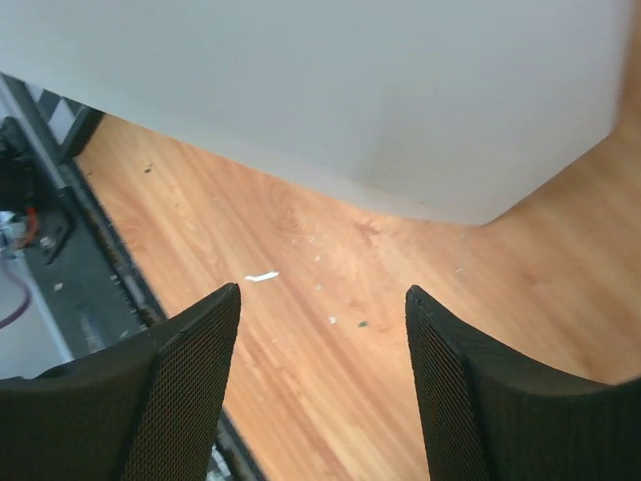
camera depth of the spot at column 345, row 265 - 0.313 m
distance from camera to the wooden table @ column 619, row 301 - 0.225 m
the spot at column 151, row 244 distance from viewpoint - 0.424 m
